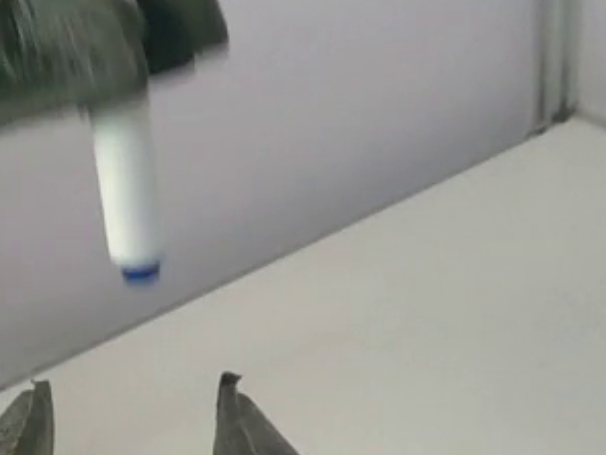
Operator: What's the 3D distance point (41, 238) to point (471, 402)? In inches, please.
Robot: Close to 15.0 in.
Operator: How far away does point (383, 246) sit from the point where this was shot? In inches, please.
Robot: The depth is 32.1 in.
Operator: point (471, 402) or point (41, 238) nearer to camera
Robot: Point (471, 402) is closer.
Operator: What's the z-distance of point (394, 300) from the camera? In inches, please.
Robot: Estimated at 29.7 in.
